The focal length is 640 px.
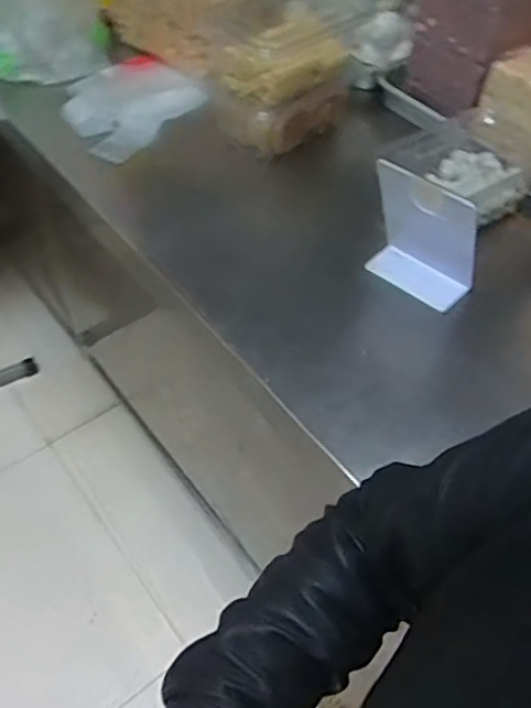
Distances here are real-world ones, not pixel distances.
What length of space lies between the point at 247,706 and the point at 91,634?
1.10m

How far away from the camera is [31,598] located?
1345mm

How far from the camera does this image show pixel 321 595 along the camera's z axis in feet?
1.21

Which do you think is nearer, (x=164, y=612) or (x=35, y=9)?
(x=35, y=9)

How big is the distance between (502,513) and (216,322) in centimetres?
44.8

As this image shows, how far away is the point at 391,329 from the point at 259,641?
1.398 feet

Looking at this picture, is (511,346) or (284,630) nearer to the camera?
(284,630)

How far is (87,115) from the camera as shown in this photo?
95.5cm

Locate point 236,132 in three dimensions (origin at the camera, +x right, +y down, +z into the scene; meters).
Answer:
(-0.040, -0.305, 0.892)

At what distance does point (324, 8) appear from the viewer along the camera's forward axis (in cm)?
92.1

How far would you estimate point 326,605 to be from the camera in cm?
36.7

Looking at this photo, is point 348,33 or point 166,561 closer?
point 348,33

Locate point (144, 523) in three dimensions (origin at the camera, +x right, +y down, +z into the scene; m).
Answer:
(-0.273, 0.384, 1.440)

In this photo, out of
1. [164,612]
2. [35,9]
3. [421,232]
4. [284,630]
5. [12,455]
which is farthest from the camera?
[12,455]

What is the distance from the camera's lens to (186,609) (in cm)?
133.5

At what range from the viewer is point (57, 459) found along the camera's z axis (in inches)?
59.53

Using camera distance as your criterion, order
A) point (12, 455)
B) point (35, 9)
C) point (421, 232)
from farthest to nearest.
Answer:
point (12, 455) → point (35, 9) → point (421, 232)

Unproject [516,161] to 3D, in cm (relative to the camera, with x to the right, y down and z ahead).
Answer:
(32.4, -24.9, 83.0)

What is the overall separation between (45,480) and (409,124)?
1104 mm

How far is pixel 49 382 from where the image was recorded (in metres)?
1.65

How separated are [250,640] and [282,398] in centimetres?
29.9

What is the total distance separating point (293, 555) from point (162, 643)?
1.02 metres

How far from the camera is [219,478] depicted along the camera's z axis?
1.07 m
